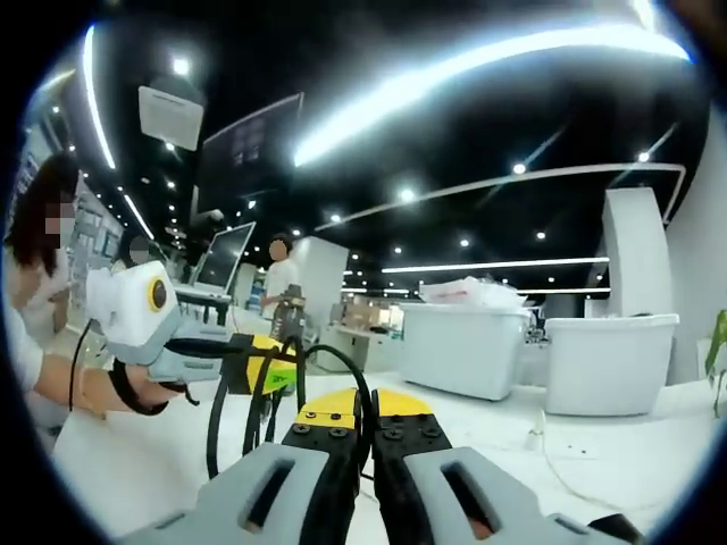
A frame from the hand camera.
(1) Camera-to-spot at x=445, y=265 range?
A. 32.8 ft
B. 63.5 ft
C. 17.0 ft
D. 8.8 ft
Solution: C
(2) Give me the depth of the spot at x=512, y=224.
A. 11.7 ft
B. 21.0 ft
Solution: A
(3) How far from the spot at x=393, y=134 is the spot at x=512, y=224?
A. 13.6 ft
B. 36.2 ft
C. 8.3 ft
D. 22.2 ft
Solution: C
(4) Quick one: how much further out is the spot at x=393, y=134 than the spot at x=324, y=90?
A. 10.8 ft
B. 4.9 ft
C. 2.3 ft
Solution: C
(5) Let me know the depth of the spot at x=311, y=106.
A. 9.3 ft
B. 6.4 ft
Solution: B
